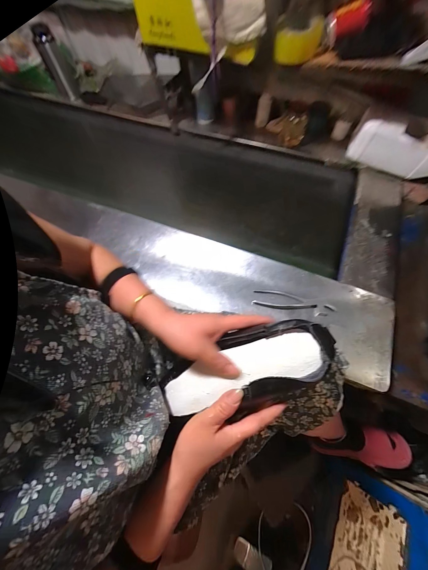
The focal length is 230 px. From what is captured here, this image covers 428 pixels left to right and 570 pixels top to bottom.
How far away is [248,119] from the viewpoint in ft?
3.284

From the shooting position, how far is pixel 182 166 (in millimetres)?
1069

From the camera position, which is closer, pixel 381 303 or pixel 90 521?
pixel 90 521

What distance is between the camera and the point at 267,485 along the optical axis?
3.156ft

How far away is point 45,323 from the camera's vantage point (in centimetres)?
20.4

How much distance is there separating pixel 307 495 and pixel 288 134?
1.469 meters

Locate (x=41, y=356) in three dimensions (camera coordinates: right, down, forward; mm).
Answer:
(-143, 59, 191)

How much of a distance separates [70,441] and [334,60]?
3.055 feet

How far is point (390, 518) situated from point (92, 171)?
1.791 m

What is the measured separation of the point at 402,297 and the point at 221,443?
64.8cm

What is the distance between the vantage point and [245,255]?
0.624 metres

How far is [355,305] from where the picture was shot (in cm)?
55.9

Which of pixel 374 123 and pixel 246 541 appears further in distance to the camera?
pixel 246 541

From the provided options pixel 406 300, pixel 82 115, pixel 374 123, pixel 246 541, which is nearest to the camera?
pixel 406 300

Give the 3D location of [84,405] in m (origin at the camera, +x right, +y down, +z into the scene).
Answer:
(-0.122, 0.113, 0.217)

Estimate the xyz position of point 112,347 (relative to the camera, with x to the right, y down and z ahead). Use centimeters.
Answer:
(-11.9, 7.3, 27.0)

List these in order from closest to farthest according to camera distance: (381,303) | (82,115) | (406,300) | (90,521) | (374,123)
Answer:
(90,521) < (381,303) < (406,300) < (374,123) < (82,115)

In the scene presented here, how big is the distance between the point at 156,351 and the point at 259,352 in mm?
208

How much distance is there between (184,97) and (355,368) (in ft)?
3.407

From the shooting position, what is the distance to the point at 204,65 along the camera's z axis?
2.183ft

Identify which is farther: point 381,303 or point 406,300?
point 406,300

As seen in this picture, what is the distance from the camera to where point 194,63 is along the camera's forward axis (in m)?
0.689

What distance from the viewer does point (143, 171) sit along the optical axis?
118.0cm
